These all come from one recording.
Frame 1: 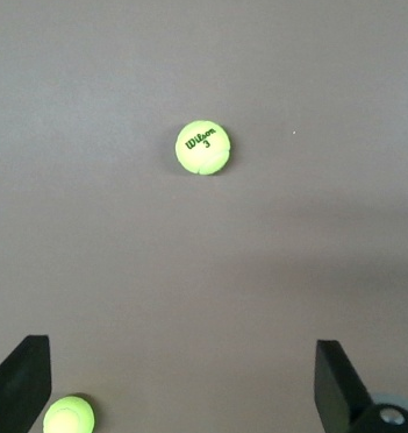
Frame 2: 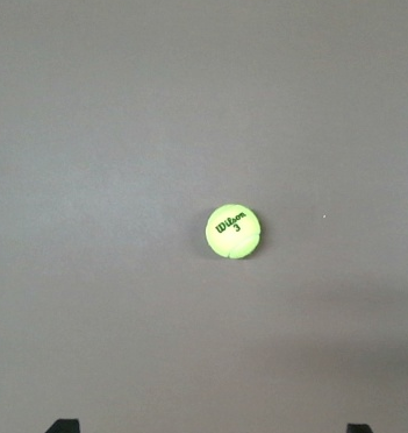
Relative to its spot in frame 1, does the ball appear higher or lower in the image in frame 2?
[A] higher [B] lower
B

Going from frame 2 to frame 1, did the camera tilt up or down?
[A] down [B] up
A

